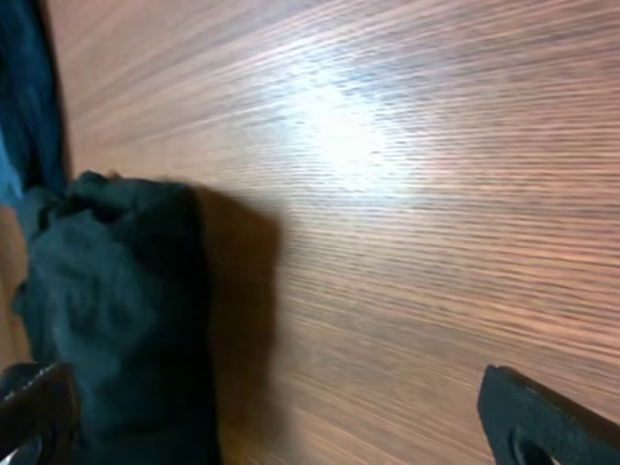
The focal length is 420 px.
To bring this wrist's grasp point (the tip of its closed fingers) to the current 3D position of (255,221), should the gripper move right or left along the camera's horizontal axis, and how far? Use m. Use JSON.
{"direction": "left", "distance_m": 0.030}

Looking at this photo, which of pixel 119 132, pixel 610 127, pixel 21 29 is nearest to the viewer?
pixel 610 127

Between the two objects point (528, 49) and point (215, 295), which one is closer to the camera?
point (528, 49)

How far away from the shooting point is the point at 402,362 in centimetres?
21.2

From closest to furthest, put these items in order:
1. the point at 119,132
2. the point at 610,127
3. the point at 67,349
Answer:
the point at 610,127 → the point at 67,349 → the point at 119,132

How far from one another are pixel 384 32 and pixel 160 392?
0.248 meters

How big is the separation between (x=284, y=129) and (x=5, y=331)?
87.1 centimetres

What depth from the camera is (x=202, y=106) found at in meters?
0.283

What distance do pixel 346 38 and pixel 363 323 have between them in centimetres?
14.4

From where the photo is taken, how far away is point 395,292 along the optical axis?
0.207m

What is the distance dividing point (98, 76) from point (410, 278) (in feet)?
1.121

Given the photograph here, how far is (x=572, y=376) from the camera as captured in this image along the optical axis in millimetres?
163

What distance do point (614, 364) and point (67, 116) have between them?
0.498 meters

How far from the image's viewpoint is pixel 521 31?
0.509 feet

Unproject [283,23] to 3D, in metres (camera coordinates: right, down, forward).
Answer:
(-0.015, -0.113, 0.225)

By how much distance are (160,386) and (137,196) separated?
0.129 meters

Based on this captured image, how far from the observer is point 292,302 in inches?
10.07

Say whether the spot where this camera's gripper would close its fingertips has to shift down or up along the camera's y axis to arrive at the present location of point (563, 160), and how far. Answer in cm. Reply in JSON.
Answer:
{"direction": "up", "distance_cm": 6.0}

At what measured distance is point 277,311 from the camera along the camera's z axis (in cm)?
26.7

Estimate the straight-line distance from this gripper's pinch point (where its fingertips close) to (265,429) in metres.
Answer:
0.229

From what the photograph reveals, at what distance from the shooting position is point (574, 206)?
0.506 feet

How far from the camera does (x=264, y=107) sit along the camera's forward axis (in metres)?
0.245

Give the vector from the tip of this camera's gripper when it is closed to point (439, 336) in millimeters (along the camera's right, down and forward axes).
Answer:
(65, 13, 102)

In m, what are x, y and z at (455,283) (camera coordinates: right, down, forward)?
(0.064, 0.022, 0.188)

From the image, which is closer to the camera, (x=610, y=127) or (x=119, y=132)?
(x=610, y=127)

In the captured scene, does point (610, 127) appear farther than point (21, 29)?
No

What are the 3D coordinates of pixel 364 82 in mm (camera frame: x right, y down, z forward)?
(26, -71, 200)
